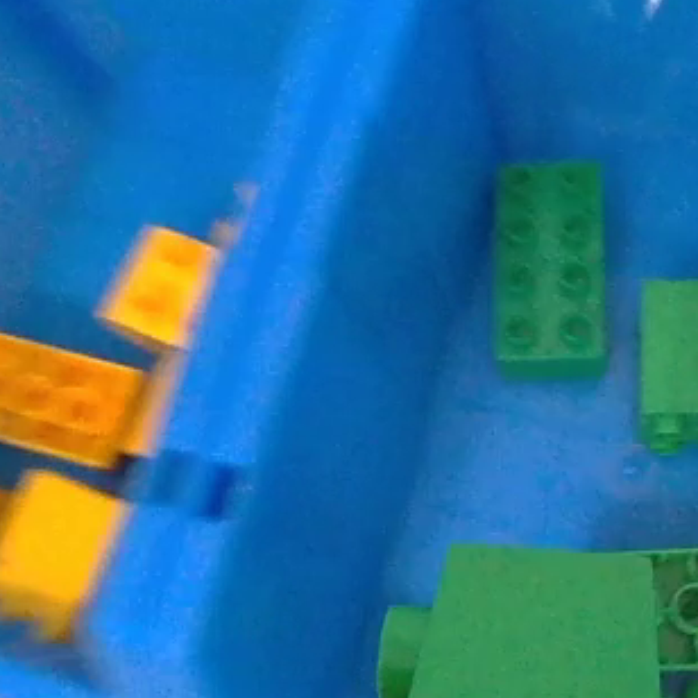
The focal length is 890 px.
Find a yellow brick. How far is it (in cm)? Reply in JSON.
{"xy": [21, 393], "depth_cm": 27.0}
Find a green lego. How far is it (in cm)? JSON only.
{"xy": [549, 320], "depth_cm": 26.0}
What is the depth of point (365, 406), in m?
0.22
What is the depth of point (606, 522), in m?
0.26
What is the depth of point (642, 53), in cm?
24.2
